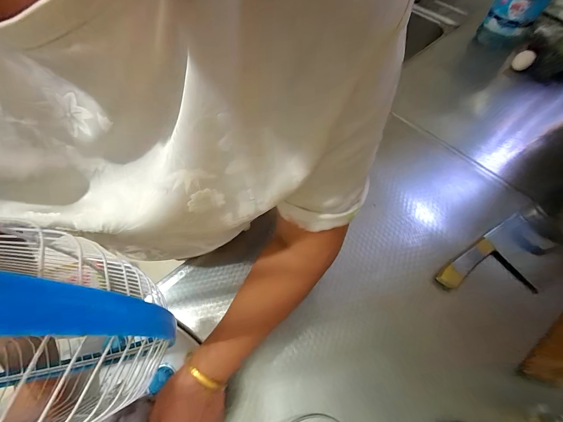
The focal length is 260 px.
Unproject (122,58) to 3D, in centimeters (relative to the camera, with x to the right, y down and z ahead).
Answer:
(-7.4, -7.1, 12.0)

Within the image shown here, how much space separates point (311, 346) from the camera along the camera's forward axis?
0.414 metres

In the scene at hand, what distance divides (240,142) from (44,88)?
0.107m

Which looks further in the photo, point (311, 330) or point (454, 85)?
point (454, 85)

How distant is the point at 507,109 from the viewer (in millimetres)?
969

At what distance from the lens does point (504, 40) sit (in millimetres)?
737

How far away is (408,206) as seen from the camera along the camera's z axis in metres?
0.671

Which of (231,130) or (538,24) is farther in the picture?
(538,24)

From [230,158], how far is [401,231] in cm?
61.1

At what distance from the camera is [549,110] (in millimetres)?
789

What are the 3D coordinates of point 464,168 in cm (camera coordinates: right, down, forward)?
(37.8, -8.8, 53.5)

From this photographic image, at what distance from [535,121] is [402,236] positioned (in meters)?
0.626

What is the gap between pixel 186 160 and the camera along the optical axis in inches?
5.83

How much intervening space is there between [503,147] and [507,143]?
2.0 centimetres

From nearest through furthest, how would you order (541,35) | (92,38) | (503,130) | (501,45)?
(92,38) → (541,35) → (501,45) → (503,130)

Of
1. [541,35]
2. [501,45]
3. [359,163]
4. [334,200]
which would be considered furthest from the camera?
[501,45]

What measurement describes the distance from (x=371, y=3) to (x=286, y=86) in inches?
2.07

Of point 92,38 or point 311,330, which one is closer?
point 92,38

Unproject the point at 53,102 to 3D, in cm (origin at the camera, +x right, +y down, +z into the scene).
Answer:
(-12.7, -6.0, 14.4)

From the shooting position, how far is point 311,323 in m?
0.427

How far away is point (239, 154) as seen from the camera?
0.510 feet

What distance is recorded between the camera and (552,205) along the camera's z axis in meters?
0.532

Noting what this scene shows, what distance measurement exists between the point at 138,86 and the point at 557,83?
40.91 inches
